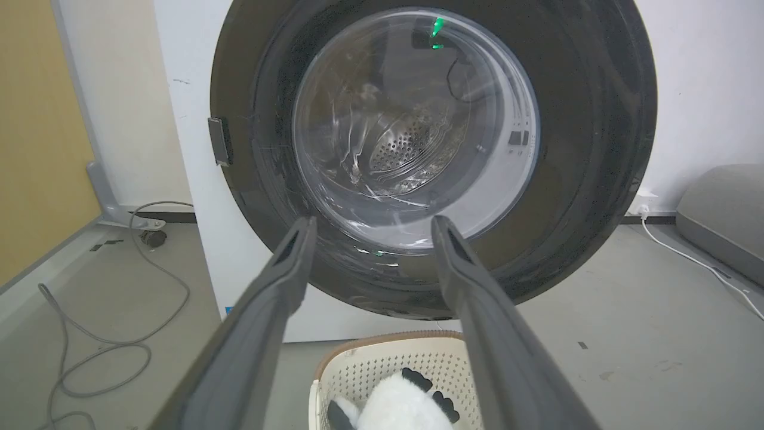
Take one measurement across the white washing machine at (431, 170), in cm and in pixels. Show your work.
True size: about 56.3 cm
Edges: (187, 170), (644, 170)
Size in pixels = 644 - 187 = 457 px
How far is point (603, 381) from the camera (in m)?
0.630
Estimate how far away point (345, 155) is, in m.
0.478
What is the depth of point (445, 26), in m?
0.373
